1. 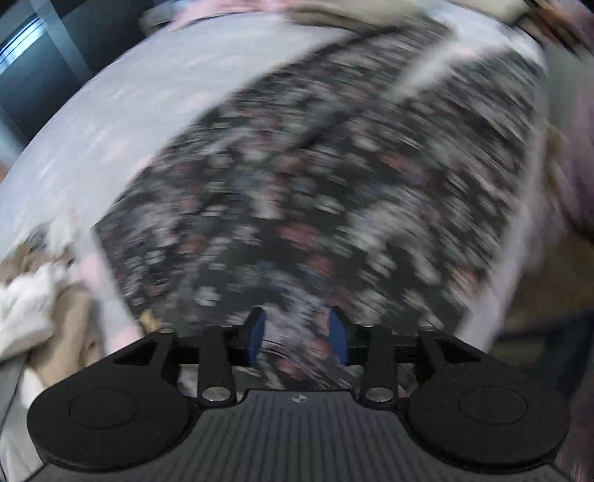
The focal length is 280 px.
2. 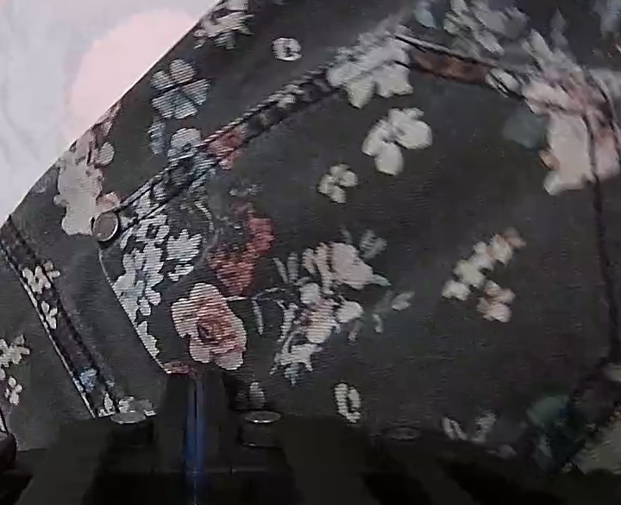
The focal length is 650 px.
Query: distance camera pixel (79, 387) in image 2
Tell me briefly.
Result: About 16.6 cm.
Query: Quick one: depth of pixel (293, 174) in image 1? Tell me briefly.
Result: Around 25.8 cm.
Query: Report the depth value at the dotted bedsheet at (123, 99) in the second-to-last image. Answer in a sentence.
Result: I'd estimate 51.2 cm.
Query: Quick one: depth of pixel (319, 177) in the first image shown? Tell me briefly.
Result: Maybe 25.1 cm.
